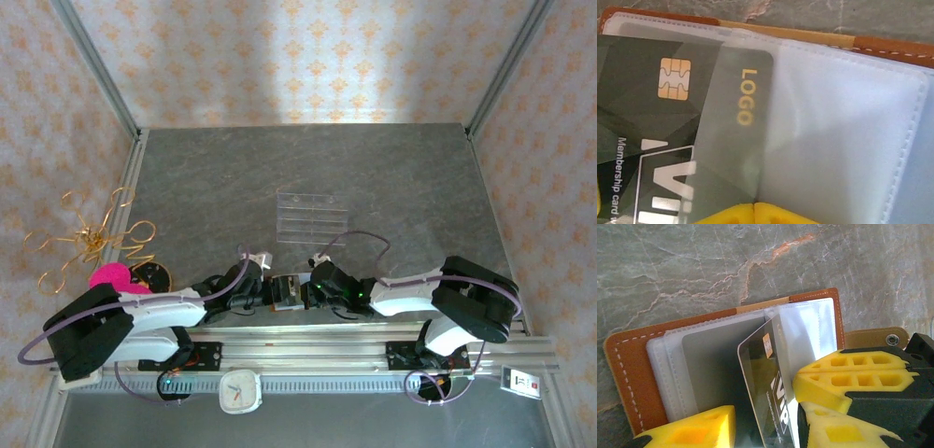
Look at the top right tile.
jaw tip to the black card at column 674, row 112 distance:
4 centimetres.
